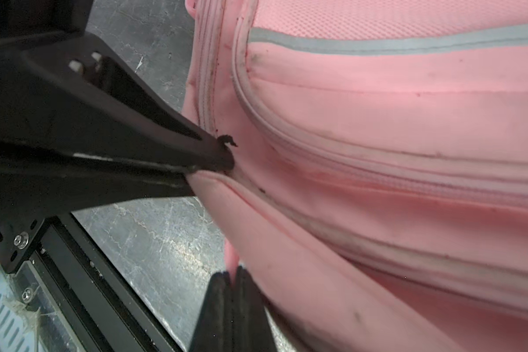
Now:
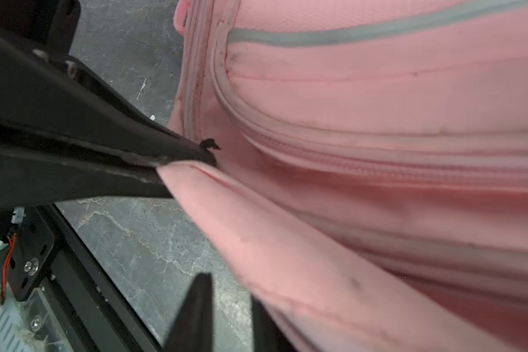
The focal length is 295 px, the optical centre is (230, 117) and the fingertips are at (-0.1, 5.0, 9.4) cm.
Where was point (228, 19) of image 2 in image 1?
[247, 16]
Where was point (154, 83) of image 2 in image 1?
[152, 63]
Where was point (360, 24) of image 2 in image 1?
[372, 38]
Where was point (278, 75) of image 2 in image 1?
[296, 81]
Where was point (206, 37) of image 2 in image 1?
[220, 24]
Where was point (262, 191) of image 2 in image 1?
[276, 197]
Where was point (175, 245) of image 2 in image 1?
[173, 225]
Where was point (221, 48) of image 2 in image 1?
[242, 46]
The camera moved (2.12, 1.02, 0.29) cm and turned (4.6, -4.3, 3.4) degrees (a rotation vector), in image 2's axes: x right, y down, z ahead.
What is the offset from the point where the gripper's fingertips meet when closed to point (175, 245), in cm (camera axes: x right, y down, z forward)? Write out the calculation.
Same point in image 1: (173, 225)
Lens distortion: small
Corrected for the turn = (173, 225) rotated by (-4.6, 4.3, -3.4) degrees = (201, 254)
Disparity in x = 201 − 175 = 26 px
Pixels from centre = 201 − 230 = -29 px
Depth = (focal length × move right − pixels from centre × move ahead) / disparity = (295 × 2.12 − (-29) × 0.29) / 26 = (625.4 − (-8.41)) / 26 = 633.81 / 26 = 24.4 cm
Right of the camera ≈ -4.5 cm
Down from the camera ≈ 9.9 cm
From the fingertips = (right, down, depth) − fingertips = (-4.5, 9.9, 24.4) − (-0.1, 5.0, 9.4) = (-4.4, 4.9, 15.0) cm
Between the fingers? no
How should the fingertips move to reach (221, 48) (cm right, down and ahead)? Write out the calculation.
Same point in image 1: (242, 46)
Lens distortion: small
Corrected for the turn = (242, 46) rotated by (-4.6, 4.3, -3.4) degrees = (260, 69)
Disparity in x = 260 − 221 = 39 px
Pixels from centre = 260 − 230 = 30 px
Depth = (focal length × move right − pixels from centre × move ahead) / disparity = (295 × 2.12 − 30 × 0.29) / 39 = (625.4 − 8.7) / 39 = 616.7 / 39 = 15.8 cm
Right of the camera ≈ -0.4 cm
Down from the camera ≈ -3.4 cm
From the fingertips = (right, down, depth) − fingertips = (-0.4, -3.4, 15.8) − (-0.1, 5.0, 9.4) = (-0.3, -8.4, 6.4) cm
Between the fingers? no
